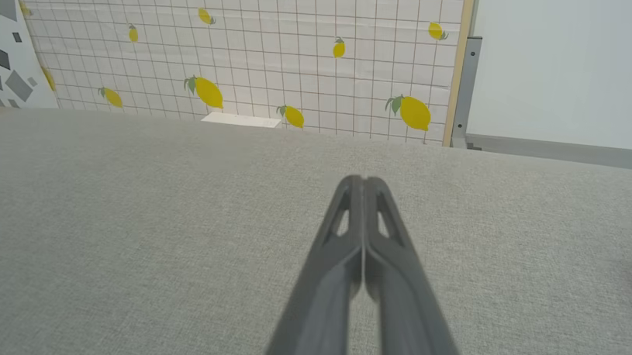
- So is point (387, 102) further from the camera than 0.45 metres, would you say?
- yes
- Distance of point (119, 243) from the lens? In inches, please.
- ~13.4 inches
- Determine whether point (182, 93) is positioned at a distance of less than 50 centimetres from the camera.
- no
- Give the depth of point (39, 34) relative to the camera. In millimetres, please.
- ~1173 millimetres
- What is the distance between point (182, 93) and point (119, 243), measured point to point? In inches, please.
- ~34.7 inches
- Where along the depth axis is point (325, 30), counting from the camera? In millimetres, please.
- ~914 millimetres
